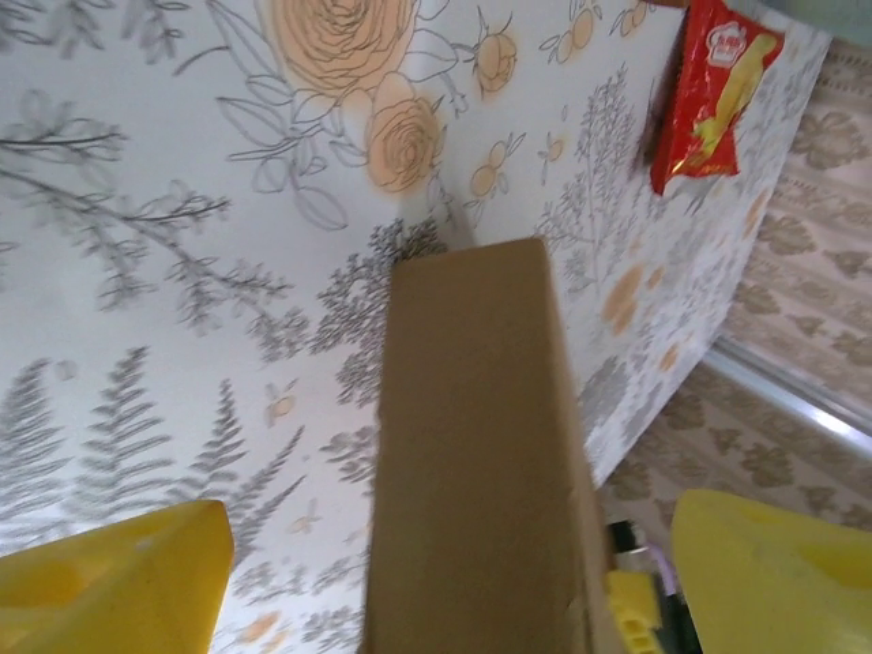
For the fingers to line up with the red snack packet seen at x=709, y=96, the hand should shift 4.7 inches to the right.
The distance from the camera to the red snack packet seen at x=709, y=96 comes out to 9.5 inches.
In the wrist camera frame, the gripper points at the red snack packet seen at x=709, y=96 by going up.
